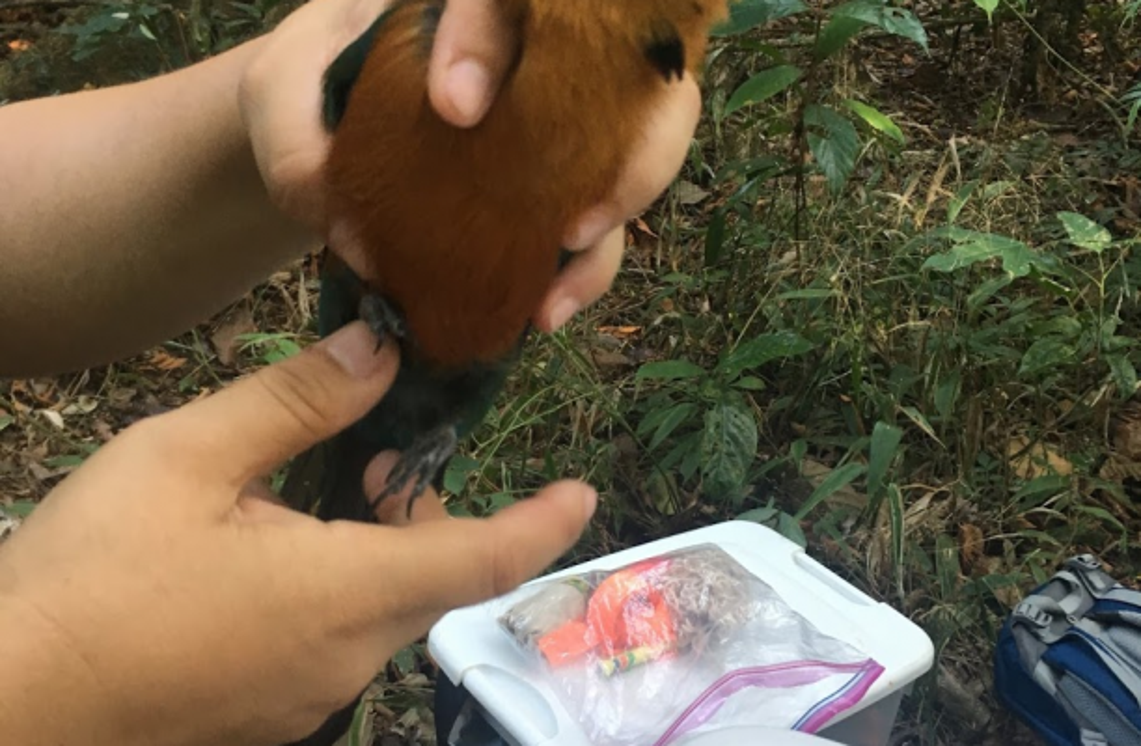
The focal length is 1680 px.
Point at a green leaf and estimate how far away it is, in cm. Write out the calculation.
Position in the image: (983, 252)
Edge pixels: (929, 258), (1048, 260)
Size in the image = √((1048 − 929)² + (260 − 258)²) = 119 px
True size ≈ 12.0 cm
Depth = focal length × true size / size in the image = 1680 × 12.0 / 119 = 169.4 cm
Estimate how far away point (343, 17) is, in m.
1.171
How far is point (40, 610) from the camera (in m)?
0.953
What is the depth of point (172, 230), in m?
1.279
